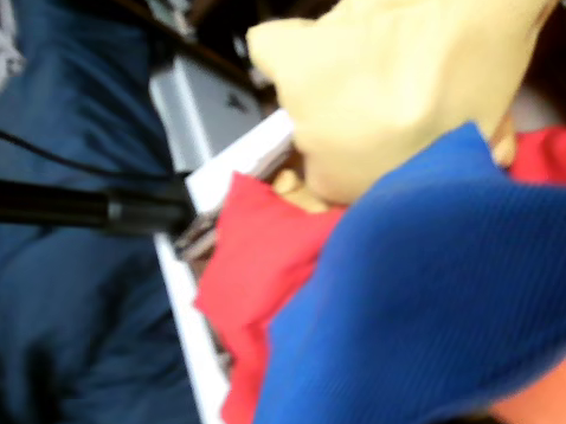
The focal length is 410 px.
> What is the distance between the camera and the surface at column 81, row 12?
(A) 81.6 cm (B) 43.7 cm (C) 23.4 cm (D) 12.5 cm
A
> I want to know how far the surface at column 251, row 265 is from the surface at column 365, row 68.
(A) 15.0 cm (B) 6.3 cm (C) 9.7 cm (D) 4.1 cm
C
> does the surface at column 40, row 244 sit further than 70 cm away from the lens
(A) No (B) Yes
A
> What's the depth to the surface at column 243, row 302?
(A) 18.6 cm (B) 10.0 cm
A
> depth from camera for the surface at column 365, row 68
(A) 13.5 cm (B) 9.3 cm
A
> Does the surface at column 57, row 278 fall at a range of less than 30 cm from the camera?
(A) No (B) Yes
A
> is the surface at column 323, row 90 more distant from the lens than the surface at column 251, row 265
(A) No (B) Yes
A
